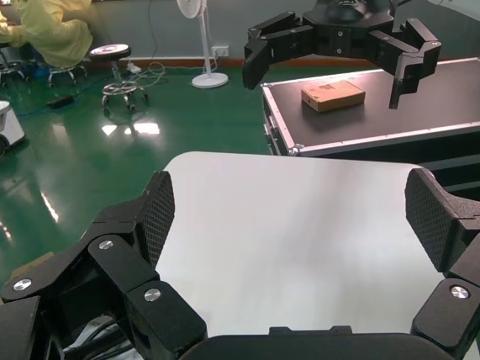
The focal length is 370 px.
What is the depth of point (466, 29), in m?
3.089
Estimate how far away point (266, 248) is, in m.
0.603
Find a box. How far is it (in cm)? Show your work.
Position in the image: (328, 97)
Endpoints: (303, 101), (362, 91)
Apparent size = sqrt((362 - 303)**2 + (101 - 91)**2) = 60 px
True size ~ 27.0 cm
Distance = focal length * true size / apparent size = 370 * 27.0 / 60 = 166.5 cm
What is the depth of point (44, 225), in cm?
183.8
